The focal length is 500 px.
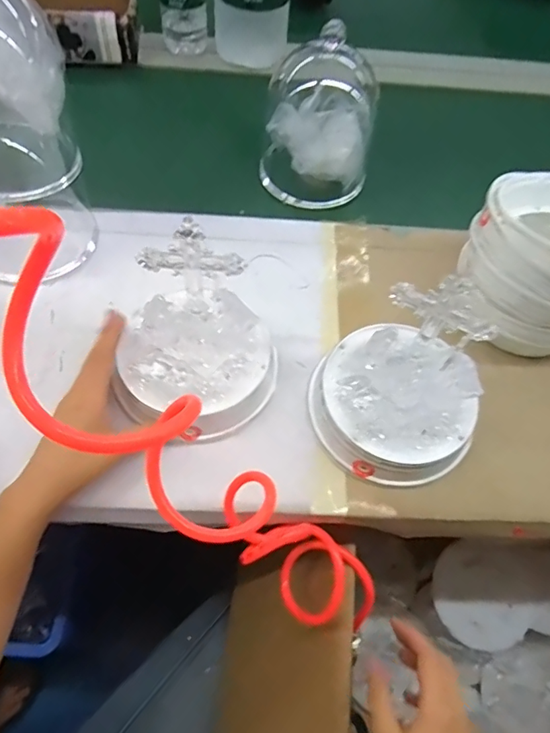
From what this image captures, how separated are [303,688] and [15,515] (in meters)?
0.277

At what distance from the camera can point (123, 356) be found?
17.43 inches

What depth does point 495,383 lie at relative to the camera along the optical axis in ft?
1.641

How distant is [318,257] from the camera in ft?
1.832

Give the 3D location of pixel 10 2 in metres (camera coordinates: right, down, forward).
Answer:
(-0.205, -0.283, 0.389)

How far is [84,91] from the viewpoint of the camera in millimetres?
711

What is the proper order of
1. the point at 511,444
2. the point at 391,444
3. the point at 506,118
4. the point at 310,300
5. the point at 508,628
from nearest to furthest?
the point at 391,444
the point at 511,444
the point at 310,300
the point at 508,628
the point at 506,118

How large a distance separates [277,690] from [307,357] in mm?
300

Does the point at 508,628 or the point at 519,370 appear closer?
the point at 519,370

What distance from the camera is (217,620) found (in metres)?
0.575

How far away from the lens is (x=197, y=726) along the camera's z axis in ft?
1.685

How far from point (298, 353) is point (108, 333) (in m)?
0.180

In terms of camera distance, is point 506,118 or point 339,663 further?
point 506,118

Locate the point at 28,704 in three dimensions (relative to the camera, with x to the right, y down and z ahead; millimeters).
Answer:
(-464, 638, 943)

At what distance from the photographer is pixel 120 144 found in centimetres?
71.6

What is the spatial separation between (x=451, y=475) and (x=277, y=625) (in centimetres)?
22.1

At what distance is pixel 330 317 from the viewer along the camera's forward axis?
50.1 cm

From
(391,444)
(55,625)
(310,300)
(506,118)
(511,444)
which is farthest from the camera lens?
(506,118)

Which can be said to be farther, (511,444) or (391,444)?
(511,444)

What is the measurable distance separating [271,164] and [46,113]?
0.973 feet

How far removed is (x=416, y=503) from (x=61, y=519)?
296mm

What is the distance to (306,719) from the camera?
1.351 ft

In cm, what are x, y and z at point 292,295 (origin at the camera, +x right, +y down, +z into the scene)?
(1.9, -7.7, 54.2)
